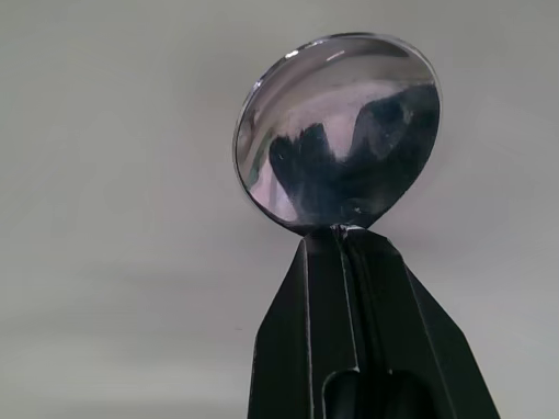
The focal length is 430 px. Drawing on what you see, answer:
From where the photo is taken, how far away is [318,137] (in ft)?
0.292

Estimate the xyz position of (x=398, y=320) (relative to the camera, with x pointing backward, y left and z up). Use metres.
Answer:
(-0.065, -0.018, -0.017)

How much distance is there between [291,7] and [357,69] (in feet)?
0.059

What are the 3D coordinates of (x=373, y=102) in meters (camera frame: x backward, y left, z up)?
(-0.089, -0.019, 0.022)

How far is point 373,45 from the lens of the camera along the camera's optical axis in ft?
0.292

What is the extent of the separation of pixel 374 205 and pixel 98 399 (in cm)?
8.8

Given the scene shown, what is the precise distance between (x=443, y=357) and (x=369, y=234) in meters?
0.027

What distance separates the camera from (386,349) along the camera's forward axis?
6.1 cm

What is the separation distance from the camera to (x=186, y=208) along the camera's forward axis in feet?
0.310

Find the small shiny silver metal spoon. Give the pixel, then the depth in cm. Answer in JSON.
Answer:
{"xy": [338, 134], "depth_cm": 8.9}

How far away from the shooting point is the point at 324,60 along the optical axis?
0.088 m

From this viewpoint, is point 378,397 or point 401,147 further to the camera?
point 401,147

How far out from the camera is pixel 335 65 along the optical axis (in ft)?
0.288

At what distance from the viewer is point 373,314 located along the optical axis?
0.215ft

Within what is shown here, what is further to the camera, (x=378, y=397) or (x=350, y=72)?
(x=350, y=72)

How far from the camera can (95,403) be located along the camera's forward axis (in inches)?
4.43
